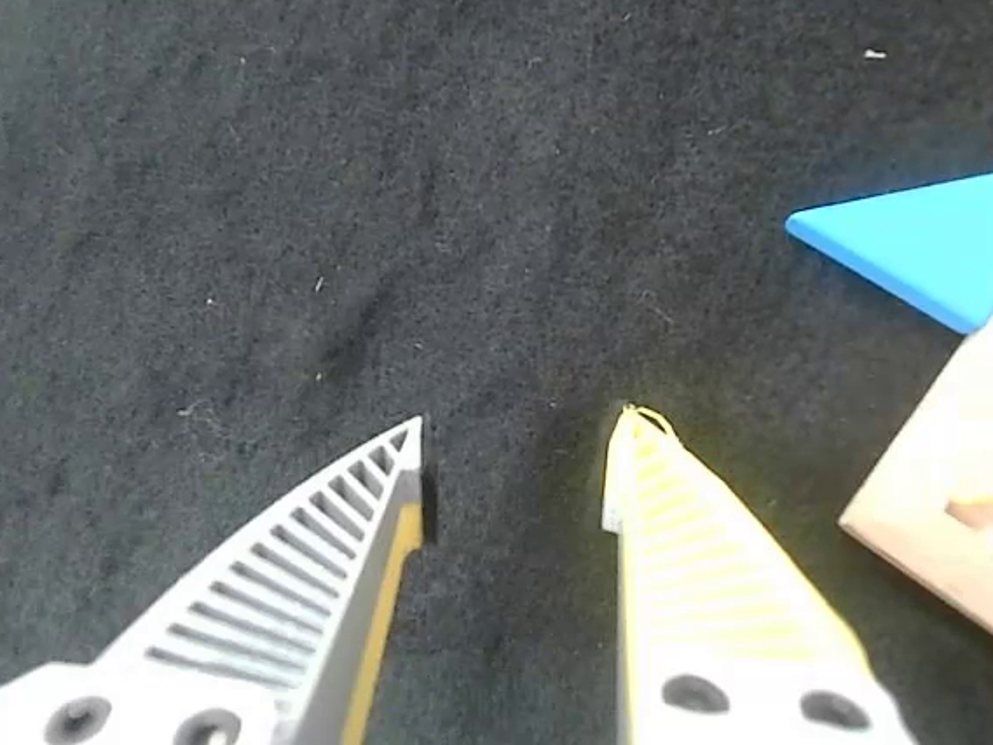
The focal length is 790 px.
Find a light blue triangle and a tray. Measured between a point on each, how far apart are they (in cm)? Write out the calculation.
Light blue triangle: at (955, 241), depth ≈ 12.4 cm
Tray: at (955, 485), depth ≈ 12.0 cm
Gap across the image ≈ 3.7 cm
Depth gap = 12.4 - 12.0 = 0.4 cm
Straight-line distance = √(gap across the image² + depth gap²) = √(3.7² + 0.4²) = 3.7 cm
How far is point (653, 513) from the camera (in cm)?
10.7
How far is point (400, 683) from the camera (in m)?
0.141
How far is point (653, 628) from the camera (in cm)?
8.8
